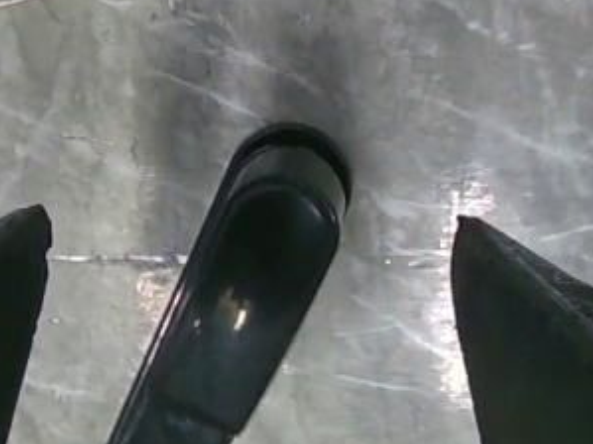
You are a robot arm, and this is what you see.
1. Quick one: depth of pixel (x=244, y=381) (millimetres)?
186 millimetres.
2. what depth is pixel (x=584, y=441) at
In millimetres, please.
89 millimetres.
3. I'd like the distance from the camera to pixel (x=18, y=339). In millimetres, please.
136 millimetres.
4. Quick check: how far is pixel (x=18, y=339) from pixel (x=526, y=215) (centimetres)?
15.3 centimetres.
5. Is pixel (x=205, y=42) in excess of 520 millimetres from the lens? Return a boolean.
False
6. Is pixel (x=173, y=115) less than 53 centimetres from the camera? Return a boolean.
True
